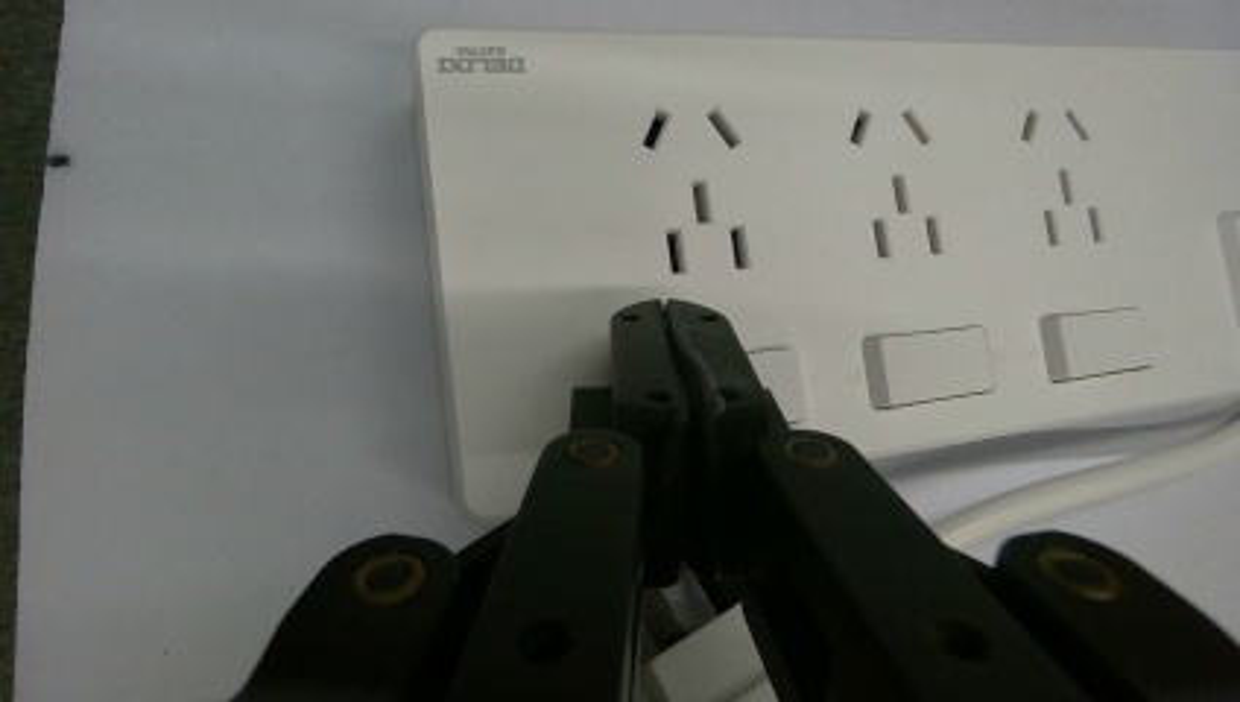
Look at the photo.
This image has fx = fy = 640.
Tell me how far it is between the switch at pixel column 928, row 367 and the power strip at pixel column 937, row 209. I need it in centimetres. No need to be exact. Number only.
3
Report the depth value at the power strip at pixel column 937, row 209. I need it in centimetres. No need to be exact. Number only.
13
